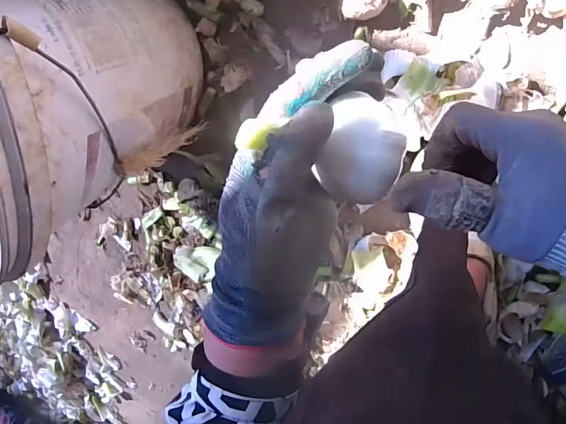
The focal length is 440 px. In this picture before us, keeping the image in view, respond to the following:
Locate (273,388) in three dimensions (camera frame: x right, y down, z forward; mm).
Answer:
(-9, 122, 289)

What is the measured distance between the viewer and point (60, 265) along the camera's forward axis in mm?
915

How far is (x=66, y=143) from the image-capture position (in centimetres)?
37.0

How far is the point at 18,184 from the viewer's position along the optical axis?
1.036 feet

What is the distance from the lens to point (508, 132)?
19.4 centimetres

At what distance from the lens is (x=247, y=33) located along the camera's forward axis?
530 millimetres

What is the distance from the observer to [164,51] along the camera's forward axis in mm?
488

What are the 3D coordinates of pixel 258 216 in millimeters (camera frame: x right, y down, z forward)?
(-12, 2, 217)

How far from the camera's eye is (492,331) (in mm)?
511

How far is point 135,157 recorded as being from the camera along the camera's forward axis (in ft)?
1.57

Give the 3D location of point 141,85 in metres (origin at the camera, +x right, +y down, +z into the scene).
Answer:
(-0.160, -0.138, 0.459)

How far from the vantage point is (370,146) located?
0.759 ft
